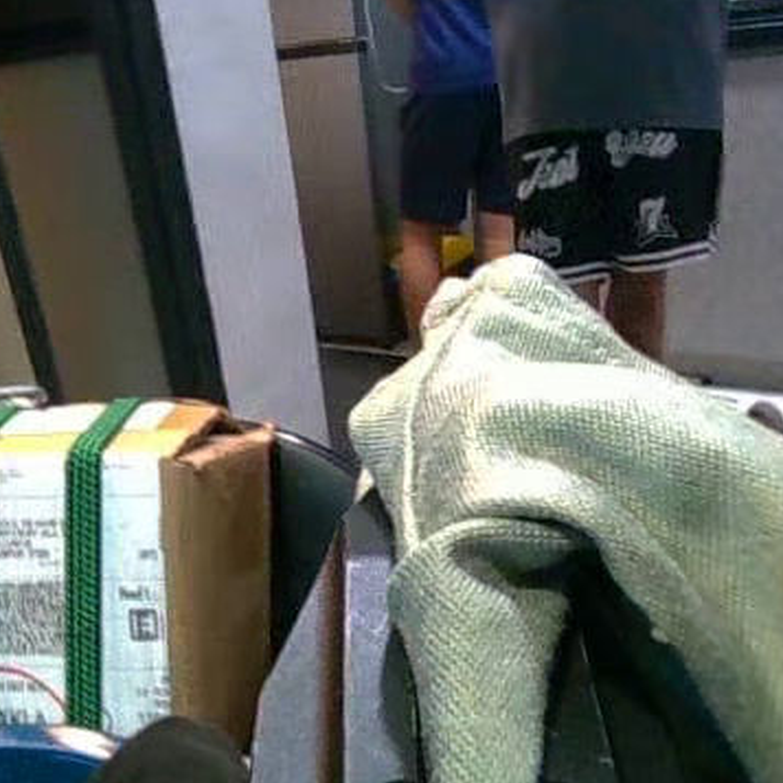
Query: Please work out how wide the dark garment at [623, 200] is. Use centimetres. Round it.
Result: Approximately 17 cm.
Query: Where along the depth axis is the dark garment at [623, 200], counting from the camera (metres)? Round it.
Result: Approximately 1.05 m.
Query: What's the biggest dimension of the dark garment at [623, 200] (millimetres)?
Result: Approximately 238 mm.
